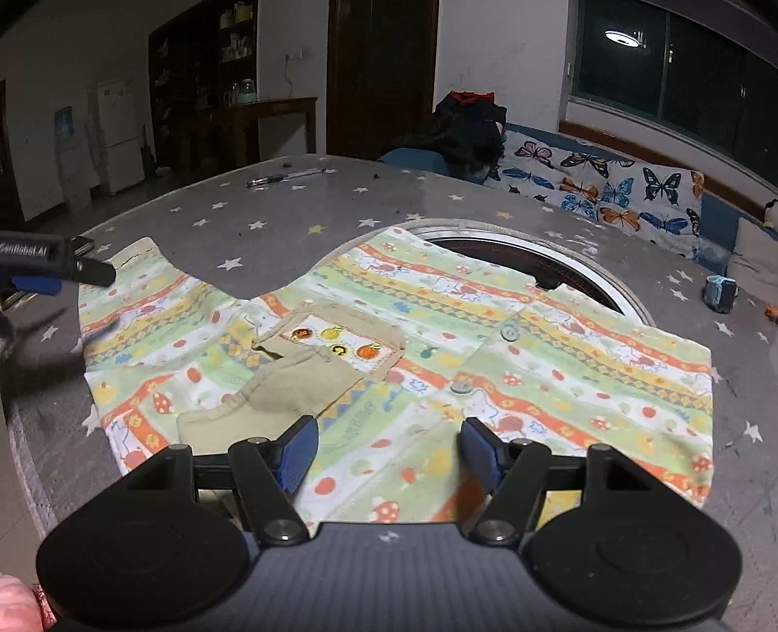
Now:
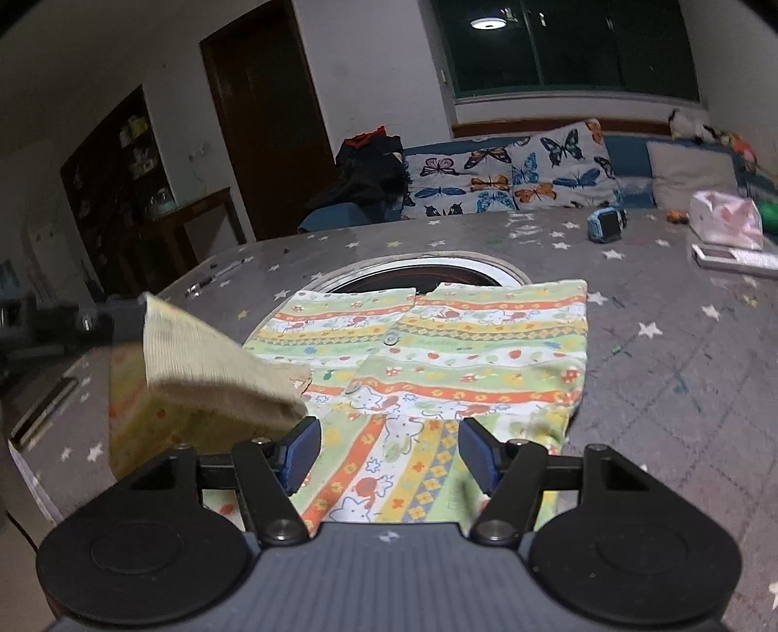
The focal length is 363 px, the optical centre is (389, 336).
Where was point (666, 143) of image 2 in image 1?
[757, 227]
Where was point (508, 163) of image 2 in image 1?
[605, 178]
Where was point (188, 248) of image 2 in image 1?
[254, 144]
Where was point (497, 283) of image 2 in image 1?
[619, 310]
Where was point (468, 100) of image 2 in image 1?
[583, 102]
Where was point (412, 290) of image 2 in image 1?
[531, 279]
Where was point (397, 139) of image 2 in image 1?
[503, 110]
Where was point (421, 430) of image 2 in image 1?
hidden
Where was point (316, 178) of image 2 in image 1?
[407, 118]
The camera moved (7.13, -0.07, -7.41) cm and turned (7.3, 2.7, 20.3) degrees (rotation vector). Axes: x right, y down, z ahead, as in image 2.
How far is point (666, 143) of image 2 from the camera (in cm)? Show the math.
Match in image 1: (757, 227)
Lens distortion: too large to triangulate
Depth ≈ 132.0 cm
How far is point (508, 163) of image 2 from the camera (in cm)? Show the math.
Match in image 1: (605, 178)
Lens distortion: too large to triangulate
Depth ≈ 167.2 cm
